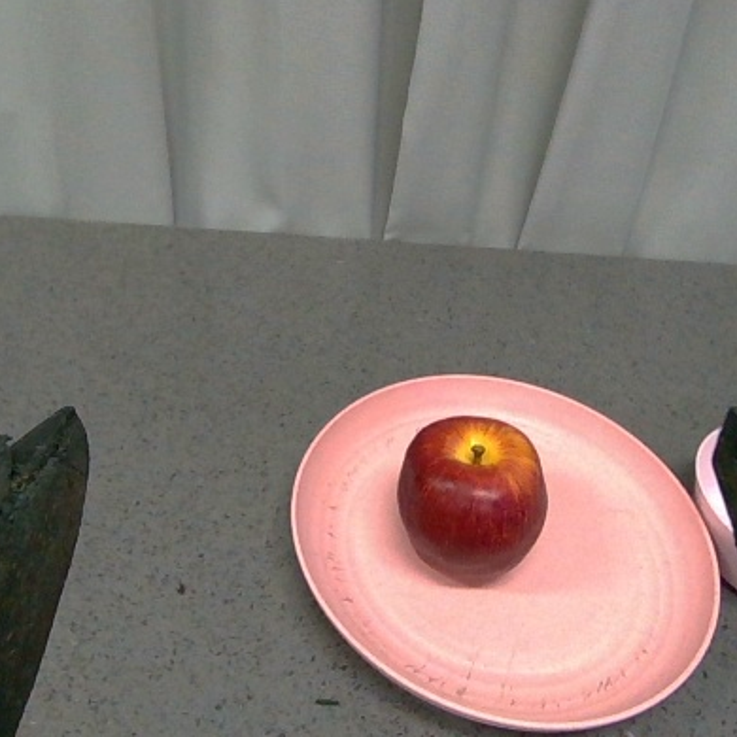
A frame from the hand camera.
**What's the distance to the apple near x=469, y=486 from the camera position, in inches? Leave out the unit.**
14.3

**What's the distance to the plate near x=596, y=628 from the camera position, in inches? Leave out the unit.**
15.0

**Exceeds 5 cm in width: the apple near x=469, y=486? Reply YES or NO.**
YES

